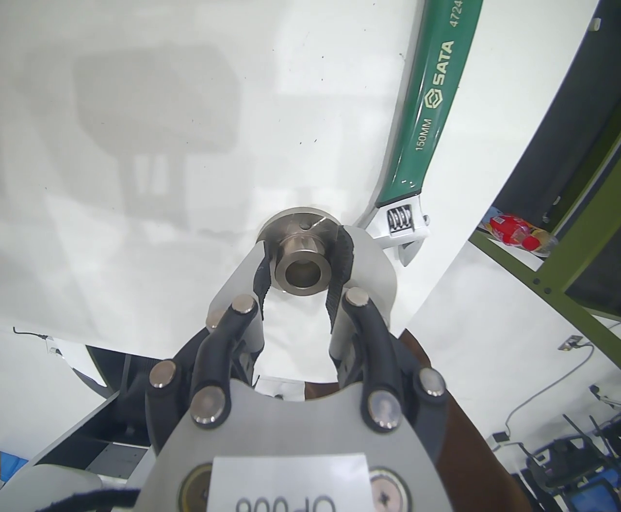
From this vantage point, how far off is the small flanged steel bushing at (x=299, y=259)?
0.116 m
distance camera the white bench at (x=73, y=218)
0.128 m
Where along the depth axis is the spot at (x=156, y=205), counting from the camera?
0.125 m
What's the range from the camera to the spot at (x=378, y=52)?
0.090 m
Compute the norm of the vector from the spot at (x=247, y=219) to the white bench at (x=73, y=218).
0.102 m
how far away is the spot at (x=386, y=185) from the camera in this shot
0.114 m
Is the spot at (x=509, y=331) or the spot at (x=74, y=54) the nearer one?
the spot at (x=74, y=54)
